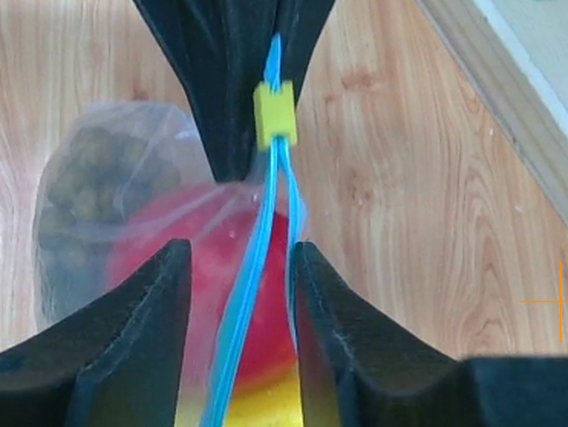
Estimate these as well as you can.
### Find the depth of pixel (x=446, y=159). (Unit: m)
0.467

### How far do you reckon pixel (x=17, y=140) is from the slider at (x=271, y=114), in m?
0.296

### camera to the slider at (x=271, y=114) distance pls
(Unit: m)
0.137

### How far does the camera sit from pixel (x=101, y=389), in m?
0.071

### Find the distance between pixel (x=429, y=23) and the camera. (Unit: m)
0.491

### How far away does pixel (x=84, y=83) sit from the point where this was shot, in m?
0.399

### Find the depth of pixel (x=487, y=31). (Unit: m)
0.448

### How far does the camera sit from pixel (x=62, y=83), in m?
0.395

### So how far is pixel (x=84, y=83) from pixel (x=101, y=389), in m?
0.365

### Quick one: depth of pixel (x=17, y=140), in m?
0.379

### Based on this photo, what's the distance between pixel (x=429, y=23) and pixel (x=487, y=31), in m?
0.058

